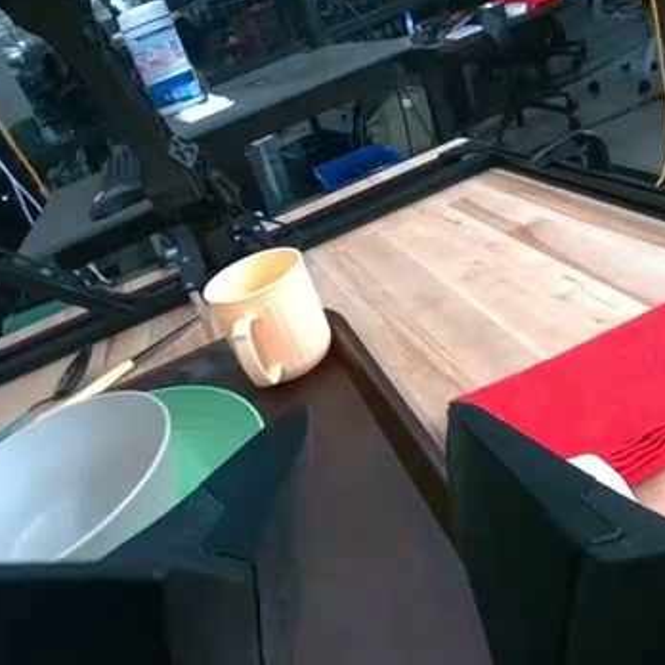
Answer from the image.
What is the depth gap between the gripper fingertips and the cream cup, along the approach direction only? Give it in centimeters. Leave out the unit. 35.3
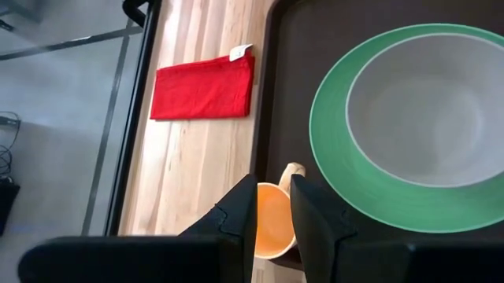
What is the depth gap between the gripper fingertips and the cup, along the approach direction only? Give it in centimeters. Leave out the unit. 17.1
